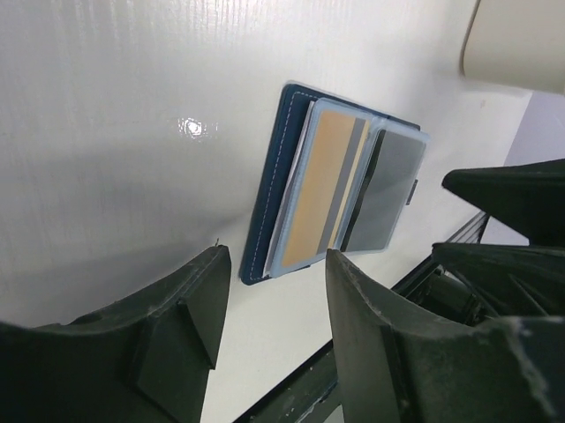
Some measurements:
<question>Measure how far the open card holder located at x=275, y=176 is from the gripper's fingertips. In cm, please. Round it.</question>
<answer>4 cm.</answer>
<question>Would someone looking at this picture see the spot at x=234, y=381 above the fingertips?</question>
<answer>No.</answer>
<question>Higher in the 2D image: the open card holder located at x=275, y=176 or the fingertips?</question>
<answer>The open card holder located at x=275, y=176.</answer>
